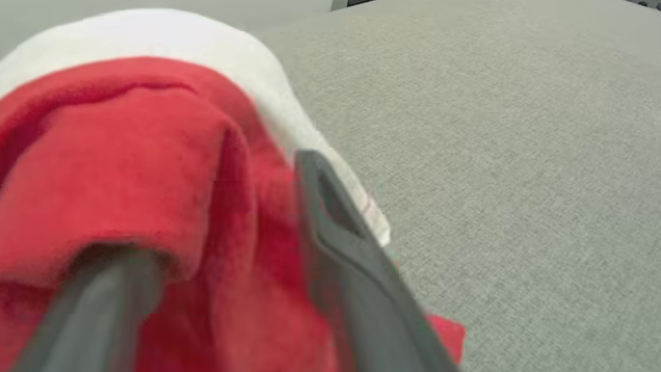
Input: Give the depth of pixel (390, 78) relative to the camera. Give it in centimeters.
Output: 43.8 centimeters
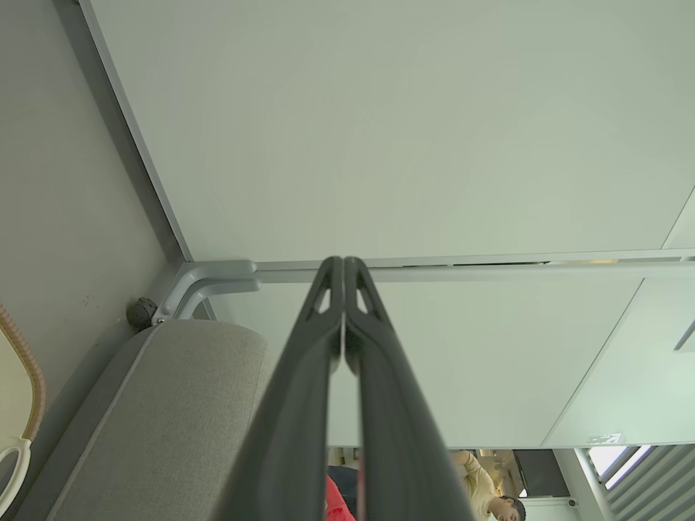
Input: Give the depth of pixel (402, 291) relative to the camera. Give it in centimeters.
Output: 95.2 centimeters
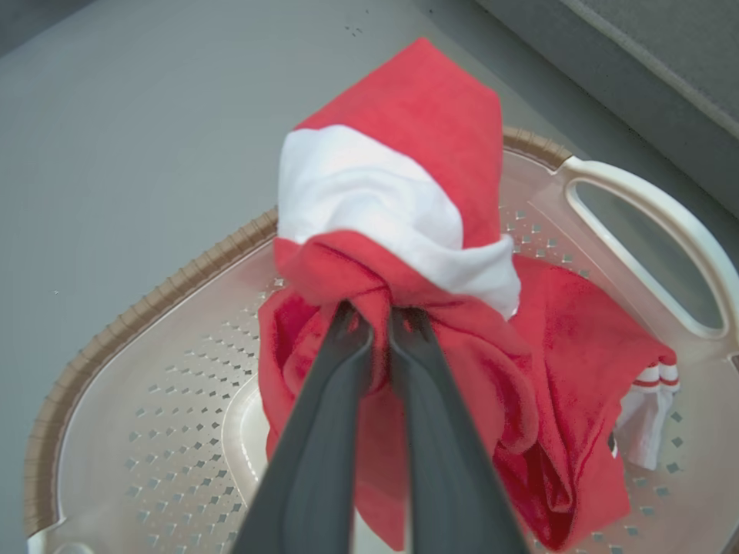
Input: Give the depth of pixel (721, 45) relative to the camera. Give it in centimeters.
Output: 20.9 centimeters
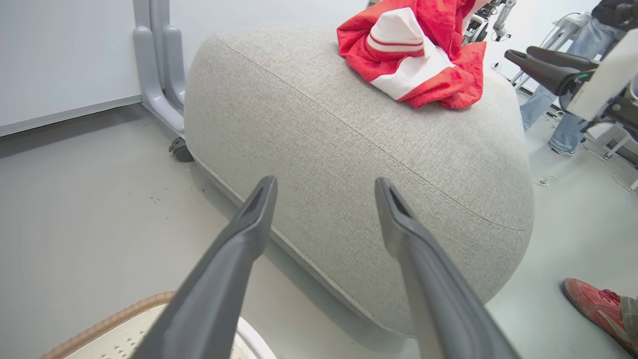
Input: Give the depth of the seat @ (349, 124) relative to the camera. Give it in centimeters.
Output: 28.9 centimeters
